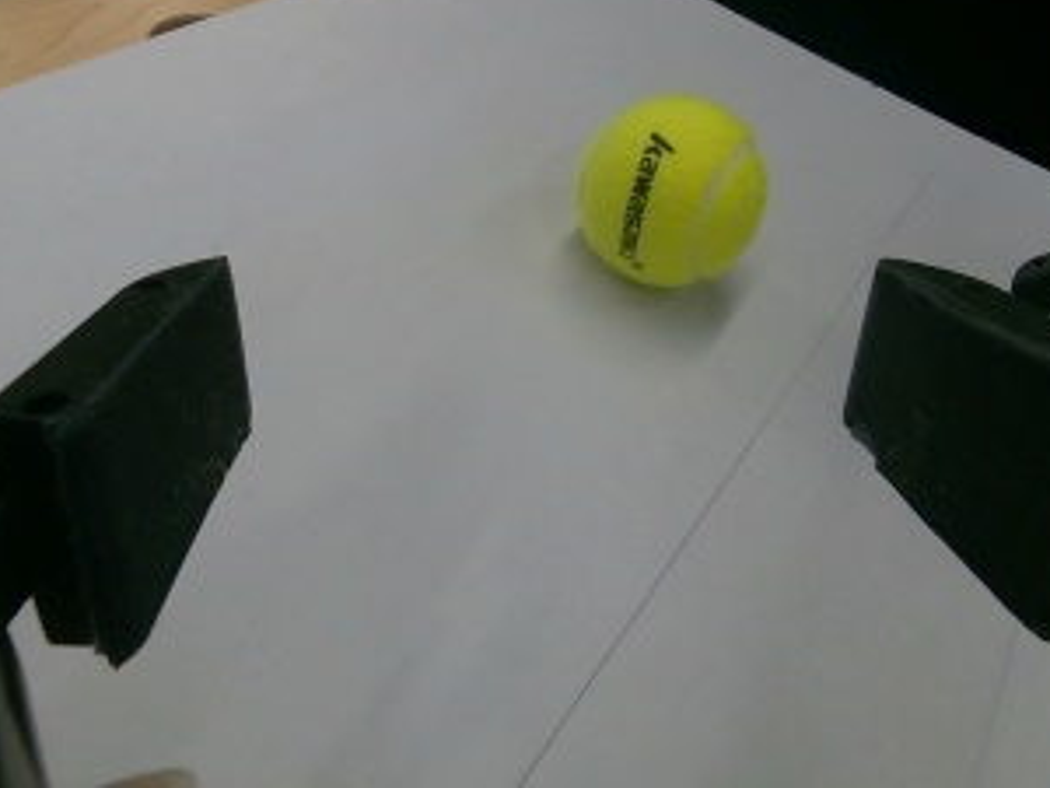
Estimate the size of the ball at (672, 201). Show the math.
Real size ≈ 6.4 cm
Opposite edges: (672, 96), (672, 288)
Size in pixels = 288 - 96 = 192 px
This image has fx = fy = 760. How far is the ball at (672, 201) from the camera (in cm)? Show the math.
Depth = focal length × real size / size in pixels = 760 × 6.4 / 192 = 25.3 cm
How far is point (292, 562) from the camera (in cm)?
19.7
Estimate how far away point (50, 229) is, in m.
0.254
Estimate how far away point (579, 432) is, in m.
0.240
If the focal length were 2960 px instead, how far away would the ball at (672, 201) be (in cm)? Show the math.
Depth = focal length × real size / size in pixels = 2960 × 6.4 / 192 = 98.7 cm
